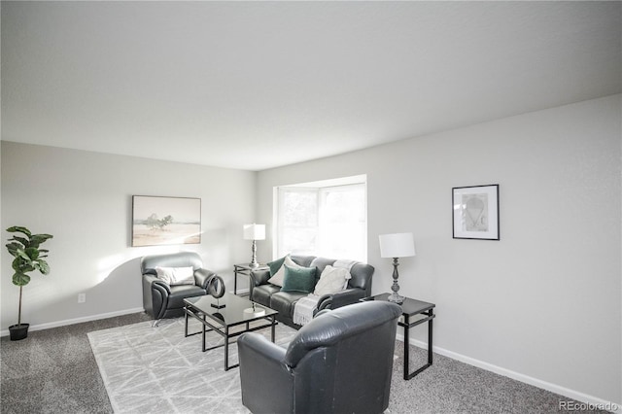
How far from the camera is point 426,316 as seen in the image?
357 cm

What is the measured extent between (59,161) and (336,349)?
4.74 m

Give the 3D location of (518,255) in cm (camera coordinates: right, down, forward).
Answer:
(195, 45, 295)

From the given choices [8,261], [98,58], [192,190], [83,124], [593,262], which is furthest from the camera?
[192,190]

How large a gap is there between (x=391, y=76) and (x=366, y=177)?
223cm

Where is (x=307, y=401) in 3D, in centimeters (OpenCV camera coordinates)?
(-2, 118, 189)

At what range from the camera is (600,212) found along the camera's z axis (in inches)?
99.7

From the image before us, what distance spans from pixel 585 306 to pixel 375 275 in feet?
7.02

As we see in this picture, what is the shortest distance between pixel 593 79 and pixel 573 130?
573mm

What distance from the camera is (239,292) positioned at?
6.17m

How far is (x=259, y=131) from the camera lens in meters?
3.53

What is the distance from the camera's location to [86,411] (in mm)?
2430

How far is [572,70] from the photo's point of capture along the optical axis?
2.08 m

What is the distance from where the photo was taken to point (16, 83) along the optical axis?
229cm

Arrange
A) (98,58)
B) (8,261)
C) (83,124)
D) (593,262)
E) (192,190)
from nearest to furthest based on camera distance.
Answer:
(98,58) < (593,262) < (83,124) < (8,261) < (192,190)

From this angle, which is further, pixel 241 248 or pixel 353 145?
pixel 241 248

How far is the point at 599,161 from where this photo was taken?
2545mm

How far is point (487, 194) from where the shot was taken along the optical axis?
3145 millimetres

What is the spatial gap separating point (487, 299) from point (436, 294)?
527 mm

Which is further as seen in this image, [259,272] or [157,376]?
[259,272]

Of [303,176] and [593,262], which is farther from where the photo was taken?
[303,176]

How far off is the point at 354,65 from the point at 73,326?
16.5 ft

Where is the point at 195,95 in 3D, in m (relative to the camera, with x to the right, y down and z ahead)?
(-0.93, -0.90, 2.52)
